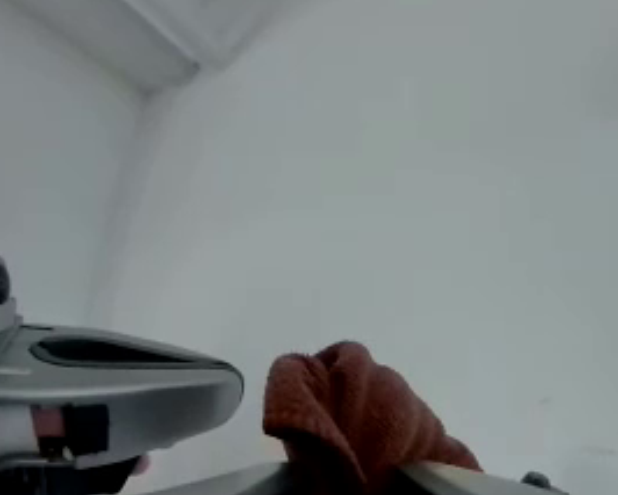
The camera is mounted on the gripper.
the spot at pixel (x=354, y=189) camera distance	84.8 centimetres
measured depth of the spot at pixel (x=528, y=161)	65.5 centimetres
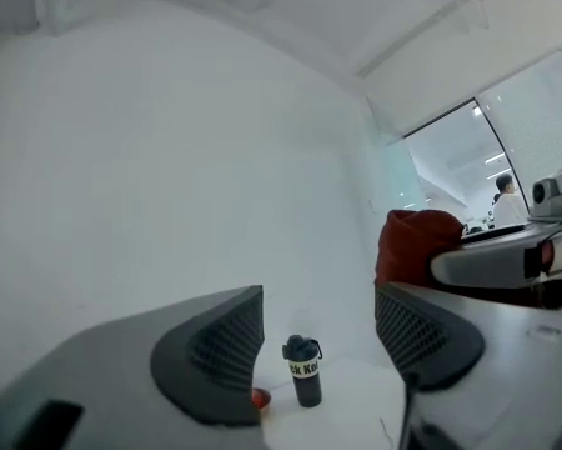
the spot at pixel (x=289, y=188) camera distance	80.4 centimetres
measured depth of the spot at pixel (x=456, y=130)	189.1 centimetres
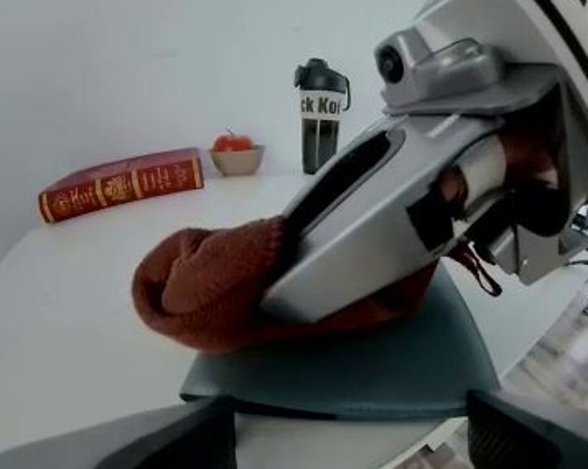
the spot at pixel (x=318, y=362) camera distance	10.5 centimetres
measured depth of the spot at pixel (x=384, y=364)	9.8 centimetres
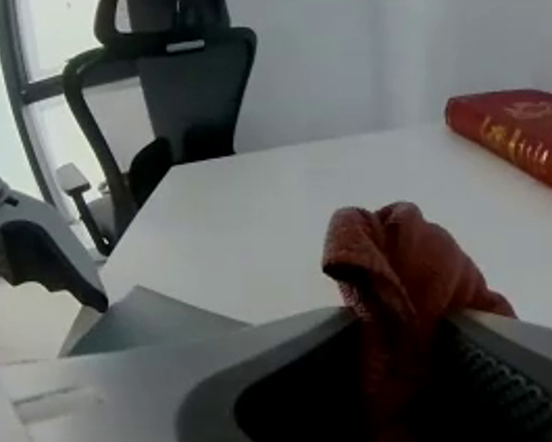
the spot at pixel (x=269, y=374) camera distance	7.7 centimetres
measured depth of the spot at pixel (x=128, y=194)	92.4 centimetres
